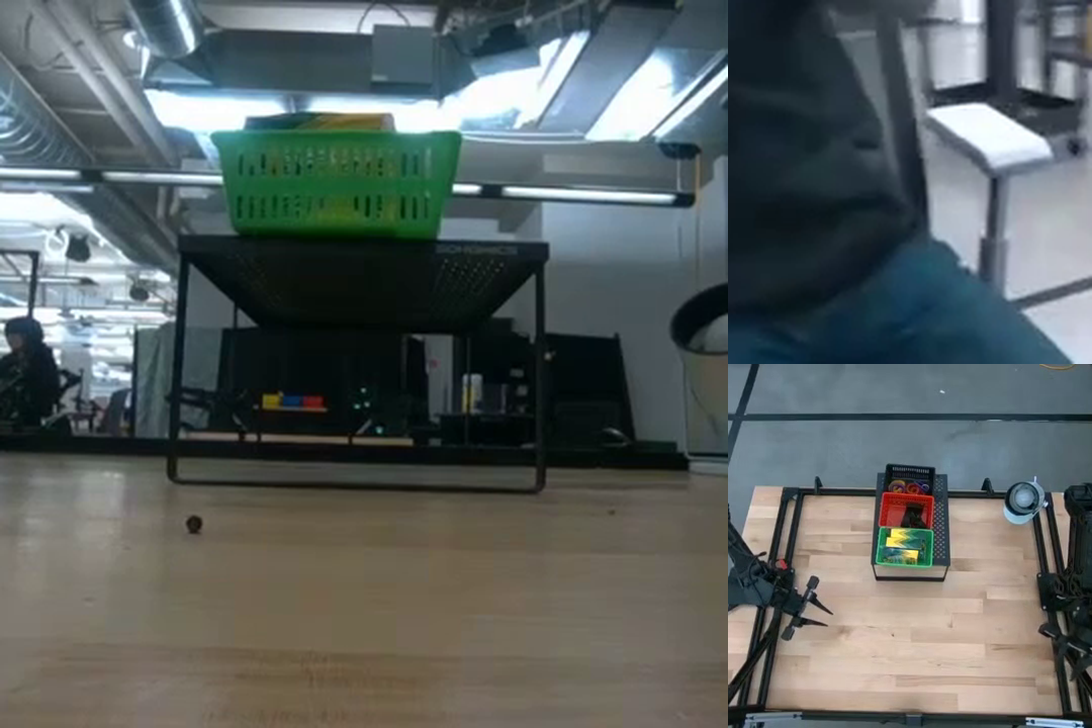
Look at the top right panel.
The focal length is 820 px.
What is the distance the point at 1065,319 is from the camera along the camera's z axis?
224.1cm

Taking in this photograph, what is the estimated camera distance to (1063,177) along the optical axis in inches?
135.82

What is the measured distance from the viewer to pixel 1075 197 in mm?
3229

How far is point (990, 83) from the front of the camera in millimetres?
3652

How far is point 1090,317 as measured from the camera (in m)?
2.24
